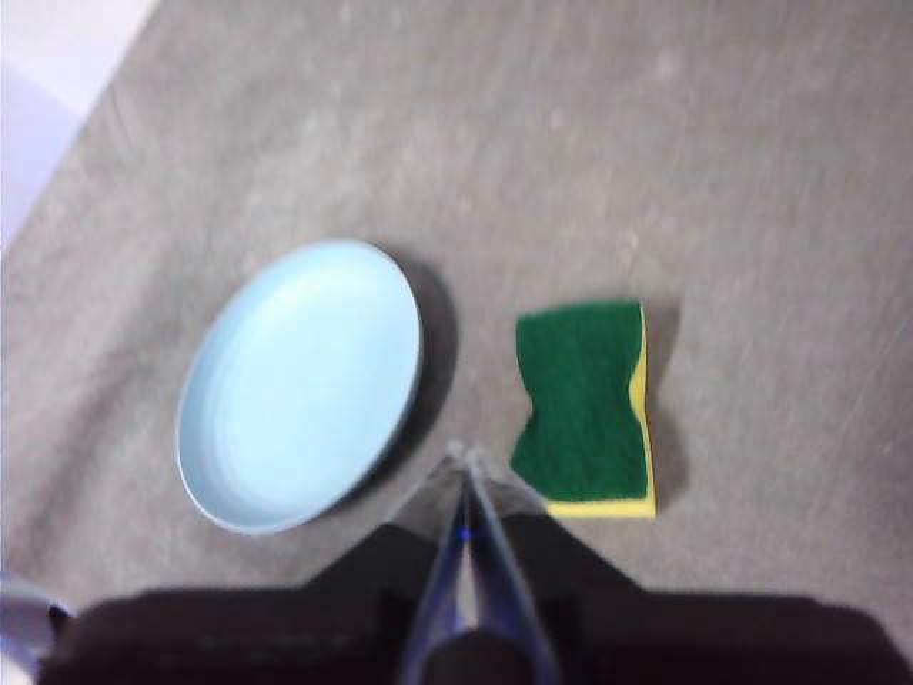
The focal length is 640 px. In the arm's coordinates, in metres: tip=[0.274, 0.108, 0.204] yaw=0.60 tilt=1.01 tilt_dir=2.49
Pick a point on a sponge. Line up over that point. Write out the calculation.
Sponge: pixel (584, 401)
Going straight down, the gripper lands at: (659, 613)
Error right in the image ≈ -0.014 m
Error up in the image ≈ 0.088 m
Image right, in the arm's axes = (cos(yaw), sin(yaw)) = (cos(0.60), sin(0.60)) = (0.825, 0.565)
Image up, in the arm's axes = (-sin(yaw), cos(yaw)) = (-0.565, 0.825)
Move = error right * image right + error up * image up = -0.014 * (0.825, 0.565) + 0.088 * (-0.565, 0.825) = (-0.061, 0.065) m
Goal = tip + move = (0.274, 0.108) + (-0.061, 0.065) = (0.213, 0.173) m
Distance to move = sqrt((-0.061)^2 + 0.065^2) = 0.089 m
Lined up before the move (within 0.02 m)? 0.089 >= 0.02, so no
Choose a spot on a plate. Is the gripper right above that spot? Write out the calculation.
Plate: pixel (301, 377)
Going straight down, the gripper lands at: (659, 613)
Error right in the image ≈ -0.216 m
Error up in the image ≈ 0.162 m
Image right, in the arm's axes = (cos(yaw), sin(yaw)) = (cos(0.60), sin(0.60)) = (0.825, 0.565)
Image up, in the arm's axes = (-sin(yaw), cos(yaw)) = (-0.565, 0.825)
Move = error right * image right + error up * image up = -0.216 * (0.825, 0.565) + 0.162 * (-0.565, 0.825) = (-0.270, 0.012) m
Goal = tip + move = (0.274, 0.108) + (-0.270, 0.012) = (0.004, 0.120) m
Distance to move = sqrt((-0.270)^2 + 0.012^2) = 0.270 m
Lined up (within 0.02 m)? 0.270 >= 0.02, so no
